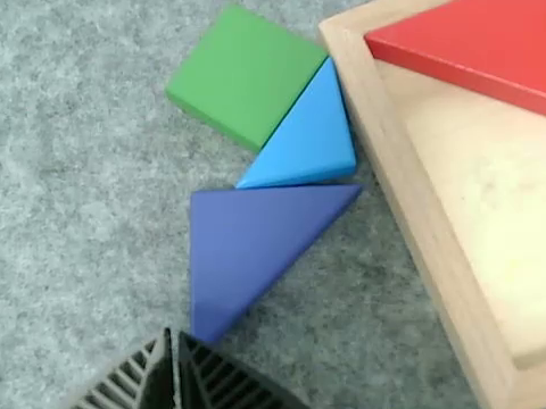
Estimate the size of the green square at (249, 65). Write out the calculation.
True span ≈ 3.6 cm
Edge pixels: (209, 123), (278, 26)
Span in pixels = sqrt((278 - 209)^2 + (123 - 26)^2) = 119 px
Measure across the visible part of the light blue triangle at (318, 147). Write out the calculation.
True span ≈ 2.4 cm
Edge pixels: (282, 122), (353, 172)
Span in pixels = sqrt((353 - 282)^2 + (172 - 122)^2) = 87 px
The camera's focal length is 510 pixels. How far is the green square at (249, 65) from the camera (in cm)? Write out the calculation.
Distance from the camera = focal length * true span / span in pixels = 510 * 3.6 / 119 = 15.4 cm
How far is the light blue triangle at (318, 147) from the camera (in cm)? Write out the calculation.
Distance from the camera = focal length * true span / span in pixels = 510 * 2.4 / 87 = 14.1 cm
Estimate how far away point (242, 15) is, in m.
0.154
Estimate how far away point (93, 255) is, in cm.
15.3
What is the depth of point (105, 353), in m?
0.146
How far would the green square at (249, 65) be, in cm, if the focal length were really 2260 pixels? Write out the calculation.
Distance from the camera = focal length * true span / span in pixels = 2260 * 3.6 / 119 = 68.4 cm
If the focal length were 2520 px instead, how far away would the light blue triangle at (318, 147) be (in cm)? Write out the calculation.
Distance from the camera = focal length * true span / span in pixels = 2520 * 2.4 / 87 = 69.5 cm
